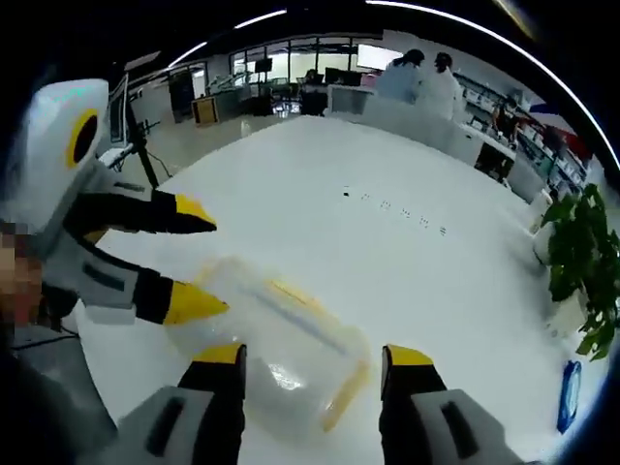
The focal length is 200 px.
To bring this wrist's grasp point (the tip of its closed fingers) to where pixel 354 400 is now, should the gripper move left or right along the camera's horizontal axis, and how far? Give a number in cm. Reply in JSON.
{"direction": "right", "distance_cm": 3.4}

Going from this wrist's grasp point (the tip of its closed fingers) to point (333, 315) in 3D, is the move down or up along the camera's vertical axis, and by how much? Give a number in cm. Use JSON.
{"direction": "down", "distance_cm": 2.7}

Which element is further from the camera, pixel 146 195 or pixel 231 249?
pixel 231 249

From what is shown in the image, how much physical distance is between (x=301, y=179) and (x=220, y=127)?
13.935 feet

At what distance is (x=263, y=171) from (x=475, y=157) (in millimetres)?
2499

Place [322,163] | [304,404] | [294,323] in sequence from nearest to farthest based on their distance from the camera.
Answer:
1. [304,404]
2. [294,323]
3. [322,163]

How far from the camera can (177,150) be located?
270.1cm

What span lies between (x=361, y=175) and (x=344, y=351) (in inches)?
15.65

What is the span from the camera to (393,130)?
762 mm

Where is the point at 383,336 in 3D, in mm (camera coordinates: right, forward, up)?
(86, 219, -106)

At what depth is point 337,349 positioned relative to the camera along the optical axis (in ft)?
0.694

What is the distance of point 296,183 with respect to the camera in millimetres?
432

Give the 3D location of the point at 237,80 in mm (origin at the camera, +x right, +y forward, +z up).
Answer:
(-1785, 3443, 4057)

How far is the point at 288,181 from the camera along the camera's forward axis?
0.438 meters

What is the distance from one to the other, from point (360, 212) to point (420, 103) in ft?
6.407

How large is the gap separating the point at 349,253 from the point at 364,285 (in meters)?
0.059

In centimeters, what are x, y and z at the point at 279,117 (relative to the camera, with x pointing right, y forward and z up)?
(-67.2, 359.9, 273.7)

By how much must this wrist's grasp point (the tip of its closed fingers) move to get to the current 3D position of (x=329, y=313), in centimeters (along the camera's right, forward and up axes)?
(1.1, 11.4, -2.5)

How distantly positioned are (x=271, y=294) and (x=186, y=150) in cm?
356.3

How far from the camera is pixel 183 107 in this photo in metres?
3.713

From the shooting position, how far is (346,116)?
1599 millimetres

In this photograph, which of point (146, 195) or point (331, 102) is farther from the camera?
point (331, 102)

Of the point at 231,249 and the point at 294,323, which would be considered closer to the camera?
the point at 294,323

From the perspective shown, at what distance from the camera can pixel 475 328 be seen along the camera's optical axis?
21.1cm

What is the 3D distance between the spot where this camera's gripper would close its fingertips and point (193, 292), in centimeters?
9.1

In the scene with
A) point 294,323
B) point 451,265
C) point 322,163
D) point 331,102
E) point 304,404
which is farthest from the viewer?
point 331,102

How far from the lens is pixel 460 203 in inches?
16.40
